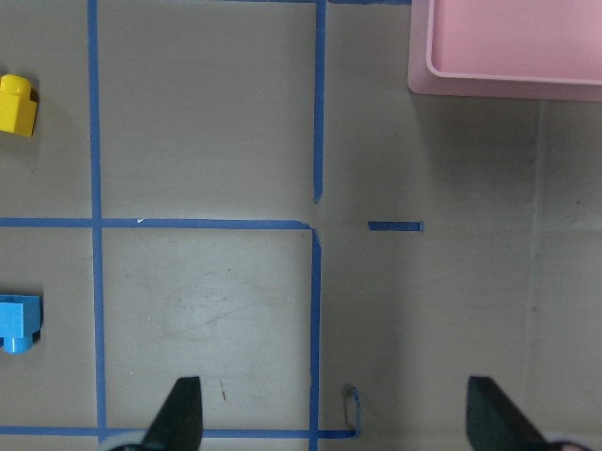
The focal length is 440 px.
To aim at the yellow block located at 17,102, must I shift up or down in what my camera sees?
Answer: up
how much left or right till im lined up with the blue block located at 19,323
[centimeters]
Answer: 31.1 cm to the left
If the gripper moves 40 cm in the direction it points, is it still short of the blue block located at 19,323, or not? True or false?
Answer: false
How far ahead of the fingertips is the yellow block located at 17,102, measured along the gripper's pointing direction in centimeters?
Answer: 29.2 cm
Sideways, where's the yellow block located at 17,102 compared to the fingertips in centimeters?
Answer: 30.1 cm to the left
